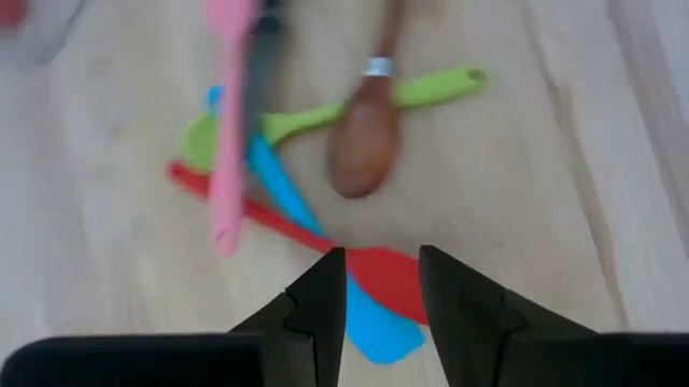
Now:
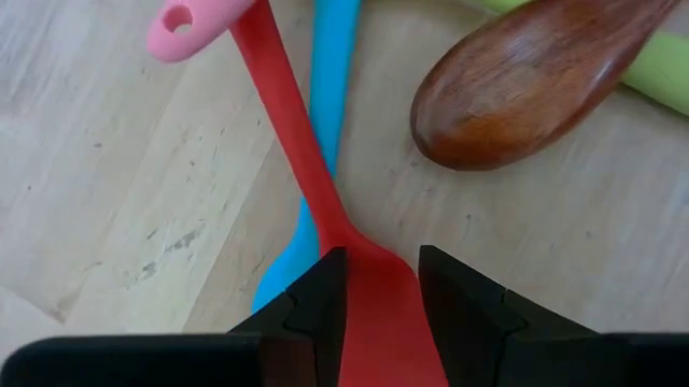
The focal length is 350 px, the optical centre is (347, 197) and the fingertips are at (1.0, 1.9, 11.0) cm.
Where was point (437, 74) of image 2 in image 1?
[329, 162]
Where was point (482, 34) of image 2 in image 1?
[336, 133]
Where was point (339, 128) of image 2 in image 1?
[308, 211]
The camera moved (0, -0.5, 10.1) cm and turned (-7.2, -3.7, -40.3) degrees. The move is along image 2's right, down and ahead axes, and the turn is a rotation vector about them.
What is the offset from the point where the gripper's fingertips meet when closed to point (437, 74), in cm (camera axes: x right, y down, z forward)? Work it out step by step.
In image 1: (329, 162)
Lens distortion: small
Corrected for the turn = (329, 162) rotated by (7.2, 3.7, 40.3) degrees = (392, 125)
Shift in y = 125 − 74 = 51 px
Pixels from centre = 125 − 197 = -72 px
Depth = (focal length × move down − pixels from centre × move ahead) / shift = (350 × (-0.5) − (-72) × 10.1) / 51 = (-175 − (-727.2)) / 51 = 552.2 / 51 = 10.8 cm
Right of the camera = (x − centre x) × depth / focal length = (437 − 347) × 10.8 / 350 = 2.8 cm
Down from the camera = (y − centre y) × depth / focal length = (74 − 197) × 10.8 / 350 = -3.8 cm
From the fingertips = (right, down, depth) − fingertips = (2.8, -3.8, 10.8) − (1.0, 1.9, 11.0) = (1.8, -5.7, -0.2) cm
Between the fingers? no
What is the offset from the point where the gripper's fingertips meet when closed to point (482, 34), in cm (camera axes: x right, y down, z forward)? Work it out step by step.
In image 1: (336, 133)
Lens distortion: small
Corrected for the turn = (336, 133) rotated by (7.2, 3.7, 40.3) degrees = (418, 106)
Shift in y = 106 − 34 = 72 px
Pixels from centre = 106 − 197 = -91 px
Depth = (focal length × move down − pixels from centre × move ahead) / shift = (350 × (-0.5) − (-91) × 10.1) / 72 = (-175 − (-919.1)) / 72 = 744.1 / 72 = 10.3 cm
Right of the camera = (x − centre x) × depth / focal length = (482 − 347) × 10.3 / 350 = 4.0 cm
Down from the camera = (y − centre y) × depth / focal length = (34 − 197) × 10.3 / 350 = -4.8 cm
From the fingertips = (right, down, depth) − fingertips = (4.0, -4.8, 10.3) − (1.0, 1.9, 11.0) = (3.0, -6.7, -0.7) cm
Between the fingers? no
